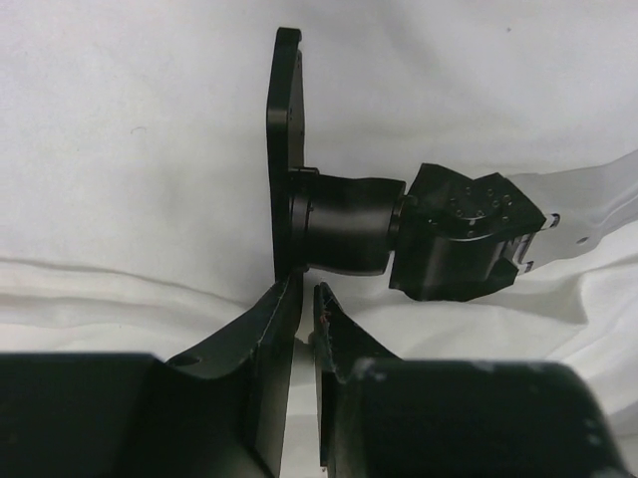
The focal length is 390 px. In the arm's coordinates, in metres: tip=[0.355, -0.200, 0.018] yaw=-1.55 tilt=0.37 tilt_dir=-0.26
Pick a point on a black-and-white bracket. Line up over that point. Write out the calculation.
Black-and-white bracket: at (349, 224)
Where the gripper would land: (303, 284)
Gap right in the image ≈ 0.017 m
Gap up in the image ≈ 0.027 m
Image right, in the arm's axes = (cos(yaw), sin(yaw)) = (cos(-1.55), sin(-1.55)) = (0.021, -1.000)
Image up, in the arm's axes = (-sin(yaw), cos(yaw)) = (1.000, 0.021)
Move = gap right · image right + gap up · image up = 0.017 · (0.021, -1.000) + 0.027 · (1.000, 0.021) = (0.027, -0.016) m
New position = tip + move = (0.355, -0.200) + (0.027, -0.016) = (0.382, -0.216) m
Length of the move = √(0.027² + (-0.016)²) = 0.031 m
Lined up already (within 0.02 m)? 0.031 ≥ 0.02, so no
